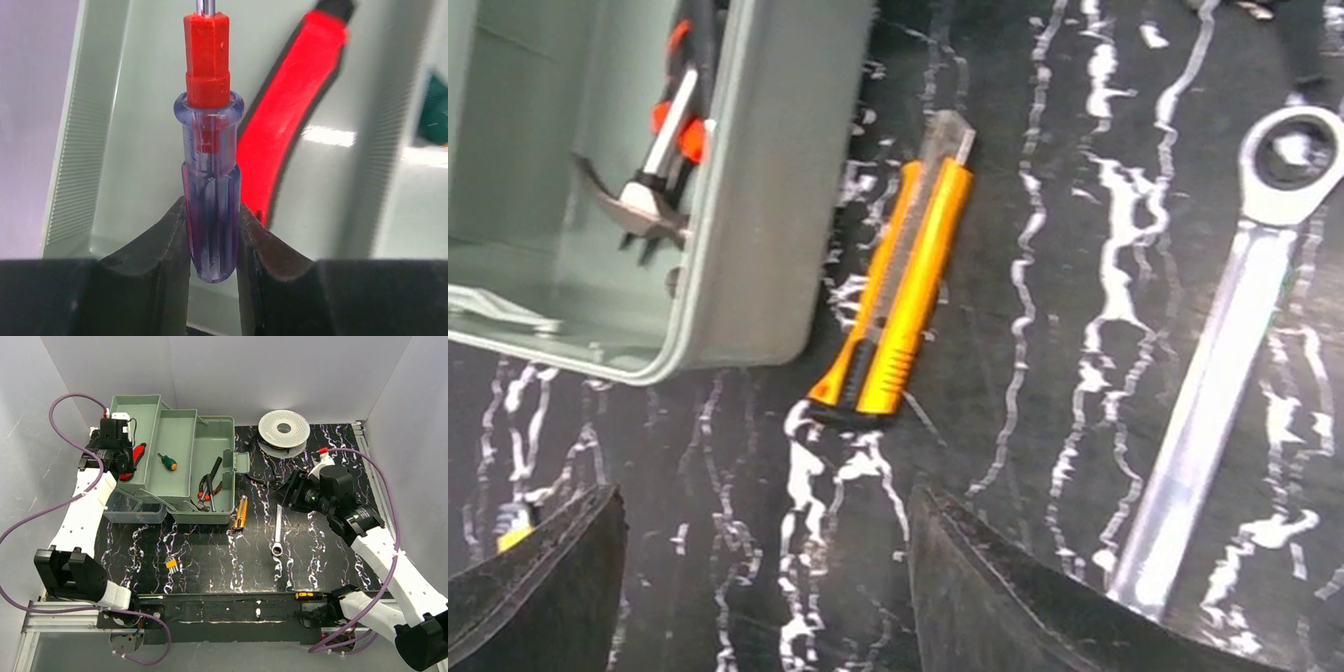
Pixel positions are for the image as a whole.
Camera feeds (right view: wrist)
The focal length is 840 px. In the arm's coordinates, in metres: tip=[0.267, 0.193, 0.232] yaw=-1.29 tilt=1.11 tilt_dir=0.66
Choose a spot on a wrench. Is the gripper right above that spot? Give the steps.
Wrench: pixel (1219, 367)
Where the gripper would land: (1083, 484)
Gap right in the picture ≈ 0.050 m
Gap up in the picture ≈ 0.041 m
Picture right, in the arm's axes = (cos(yaw), sin(yaw)) = (cos(-1.29), sin(-1.29)) = (0.277, -0.961)
Picture up, in the arm's axes = (-sin(yaw), cos(yaw)) = (0.961, 0.277)
Move = gap right × picture right + gap up × picture up = 0.050 × (0.277, -0.961) + 0.041 × (0.961, 0.277) = (0.053, -0.037) m
Goal = tip + move = (0.267, 0.193) + (0.053, -0.037) = (0.320, 0.156) m
Distance to move = √(0.053² + (-0.037)²) = 0.065 m
Lined up (within 0.02 m)? 0.065 ≥ 0.02, so no
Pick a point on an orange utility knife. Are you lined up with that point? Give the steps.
Orange utility knife: pixel (900, 290)
Where the gripper would land: (1083, 484)
Gap right in the picture ≈ -0.068 m
Gap up in the picture ≈ 0.083 m
Picture right, in the arm's axes = (cos(yaw), sin(yaw)) = (cos(-1.29), sin(-1.29)) = (0.277, -0.961)
Picture up, in the arm's axes = (-sin(yaw), cos(yaw)) = (0.961, 0.277)
Move = gap right × picture right + gap up × picture up = -0.068 × (0.277, -0.961) + 0.083 × (0.961, 0.277) = (0.061, 0.088) m
Goal = tip + move = (0.267, 0.193) + (0.061, 0.088) = (0.328, 0.281) m
Distance to move = √(0.061² + 0.088²) = 0.107 m
Lined up (within 0.02 m)? 0.107 ≥ 0.02, so no
